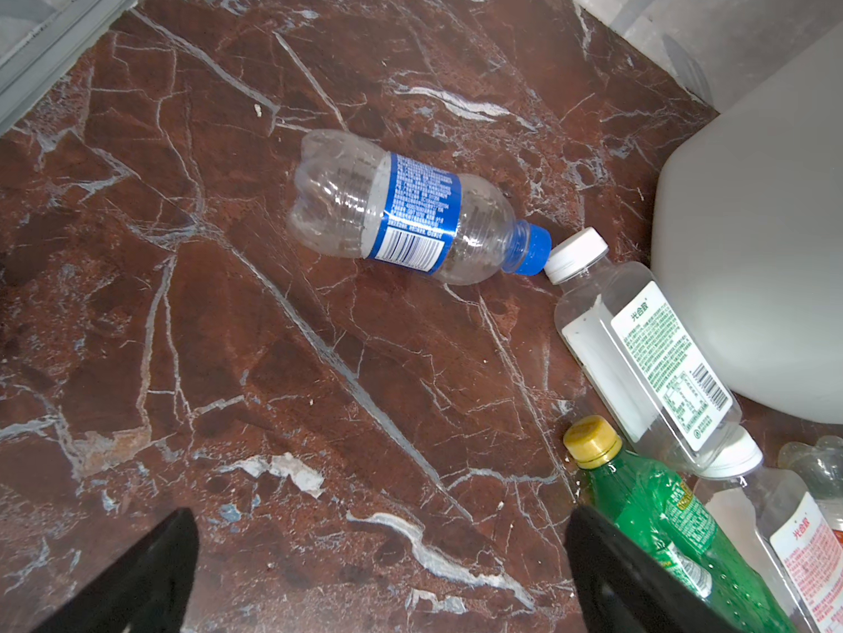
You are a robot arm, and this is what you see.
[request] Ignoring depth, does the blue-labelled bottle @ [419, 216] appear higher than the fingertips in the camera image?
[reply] Yes
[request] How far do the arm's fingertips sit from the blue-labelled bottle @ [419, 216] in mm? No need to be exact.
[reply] About 146 millimeters
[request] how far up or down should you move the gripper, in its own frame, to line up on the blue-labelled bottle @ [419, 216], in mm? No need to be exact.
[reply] 43 millimeters up
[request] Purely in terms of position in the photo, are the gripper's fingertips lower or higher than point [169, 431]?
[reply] Lower
